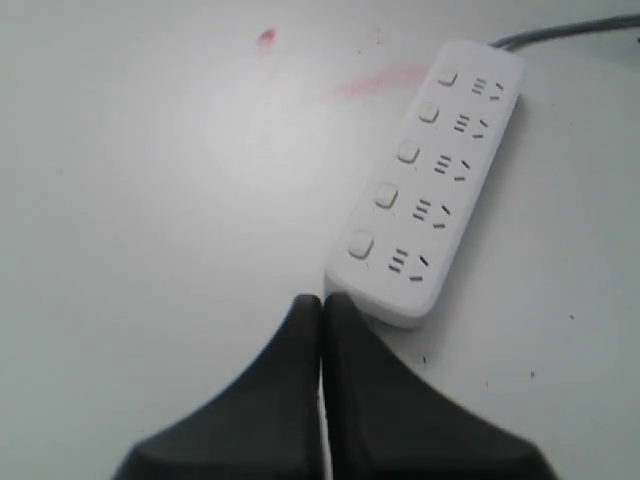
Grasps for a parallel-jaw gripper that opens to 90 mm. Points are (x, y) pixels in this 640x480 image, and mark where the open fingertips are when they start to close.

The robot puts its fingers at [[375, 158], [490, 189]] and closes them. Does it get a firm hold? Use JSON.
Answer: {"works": true}

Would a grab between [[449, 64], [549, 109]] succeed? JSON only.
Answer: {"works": false, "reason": "finger_hits_object"}

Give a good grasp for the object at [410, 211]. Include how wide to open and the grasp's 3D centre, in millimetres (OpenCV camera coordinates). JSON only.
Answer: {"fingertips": [[376, 151], [491, 195]], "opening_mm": 90, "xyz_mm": [85, -34, 367]}

